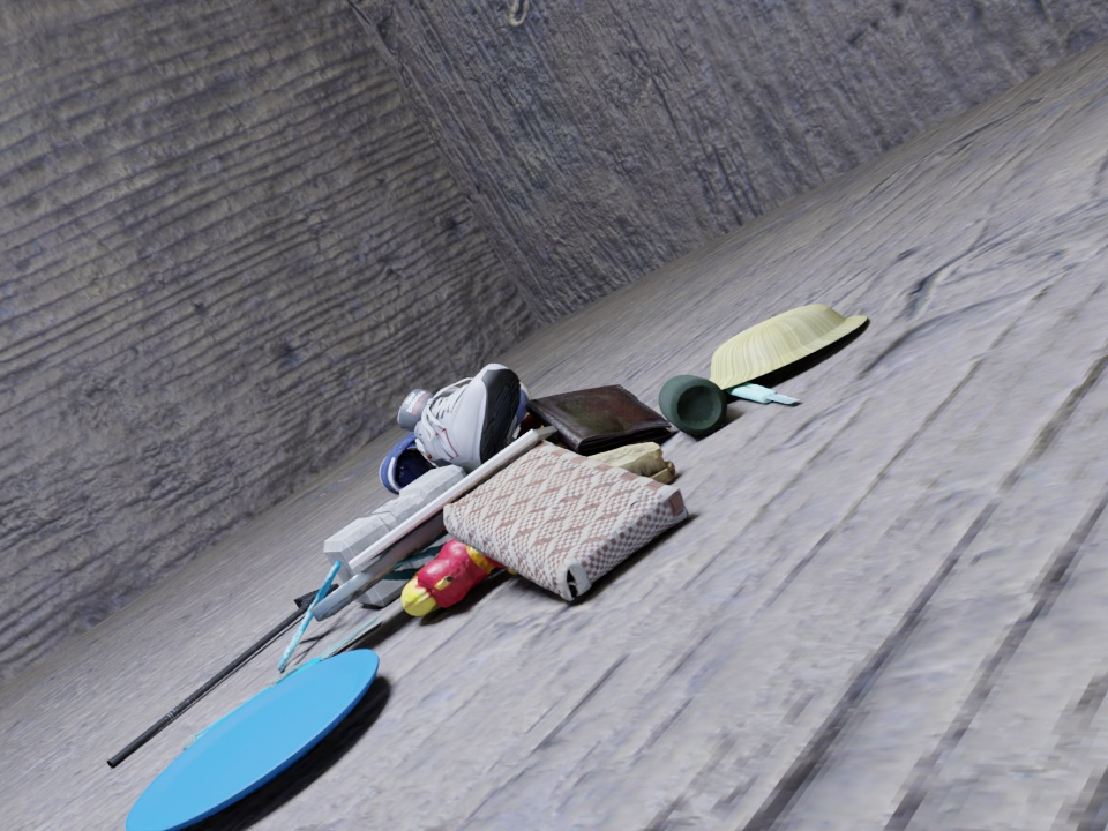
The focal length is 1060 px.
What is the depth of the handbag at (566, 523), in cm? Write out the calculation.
Edge pixels: (445, 524), (686, 509)
Real span across the view ≈ 19.4 cm
Apparent span = √((686 - 445)² + (524 - 509)²) = 241 px
Depth = focal length · real span / apparent span = 1060 · 19.4 / 241 = 85.3 cm
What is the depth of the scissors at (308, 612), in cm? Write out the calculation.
Edge pixels: (339, 561), (279, 671)
Real span across the view ≈ 13.2 cm
Apparent span = √((339 - 279)² + (671 - 561)²) = 125 px
Depth = focal length · real span / apparent span = 1060 · 13.2 / 125 = 111.9 cm
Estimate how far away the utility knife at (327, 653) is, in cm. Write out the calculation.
Edge pixels: (183, 748), (390, 612)
Real span across the view ≈ 23.6 cm
Apparent span = √((390 - 183)² + (748 - 612)²) = 248 px
Depth = focal length · real span / apparent span = 1060 · 23.6 / 248 = 100.9 cm
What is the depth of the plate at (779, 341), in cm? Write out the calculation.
Edge pixels: (715, 384), (864, 316)
Real span across the view ≈ 17.1 cm
Apparent span = √((864 - 715)² + (384 - 316)²) = 164 px
Depth = focal length · real span / apparent span = 1060 · 17.1 / 164 = 110.5 cm
